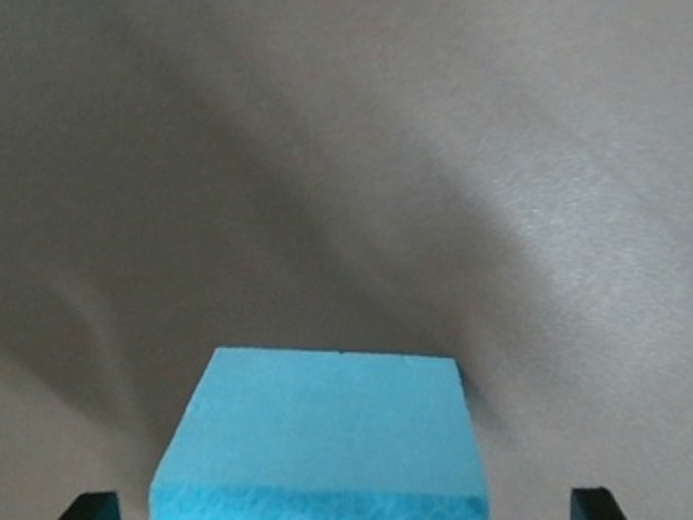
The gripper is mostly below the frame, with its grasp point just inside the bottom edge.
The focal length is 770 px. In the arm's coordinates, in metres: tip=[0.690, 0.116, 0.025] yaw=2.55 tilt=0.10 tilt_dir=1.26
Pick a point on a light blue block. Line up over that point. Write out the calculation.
Light blue block: pixel (320, 505)
Spot straight below the gripper: (347, 499)
Gap right in the image: about -0.003 m
Gap up in the image: about 0.021 m
Image right, in the arm's axes = (cos(yaw), sin(yaw)) = (cos(2.55), sin(2.55)) = (-0.830, 0.558)
Image up, in the arm's axes = (-sin(yaw), cos(yaw)) = (-0.558, -0.830)
Move = gap right * image right + gap up * image up = -0.003 * (-0.830, 0.558) + 0.021 * (-0.558, -0.830) = (-0.009, -0.019) m
Goal = tip + move = (0.690, 0.116) + (-0.009, -0.019) = (0.681, 0.097) m
Length of the move = sqrt((-0.009)^2 + (-0.019)^2) = 0.021 m
Already lined up (within 0.02 m)? 0.021 >= 0.02, so no
